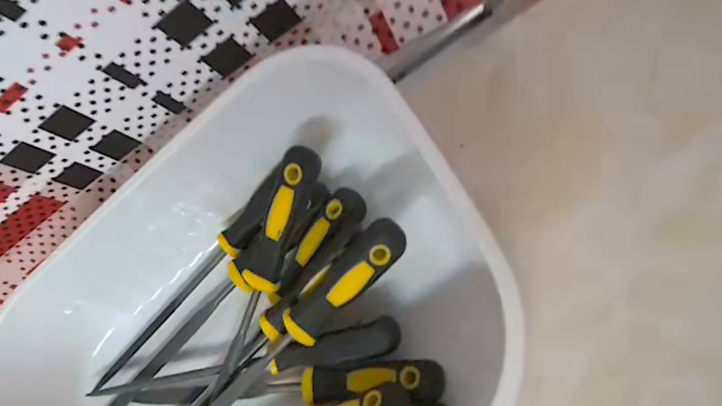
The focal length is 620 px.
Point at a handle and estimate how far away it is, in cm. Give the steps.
Position in the image: (379, 246)
Endpoints: (291, 338), (399, 226)
Size in pixels = sqrt((399 - 291)^2 + (338 - 226)^2) = 156 px
Physical size ≈ 6.6 cm
Distance = focal length * physical size / size in pixels = 620 * 6.6 / 156 = 26.2 cm
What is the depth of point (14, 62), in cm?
27.1
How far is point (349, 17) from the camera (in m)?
0.31
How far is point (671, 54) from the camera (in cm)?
24.5
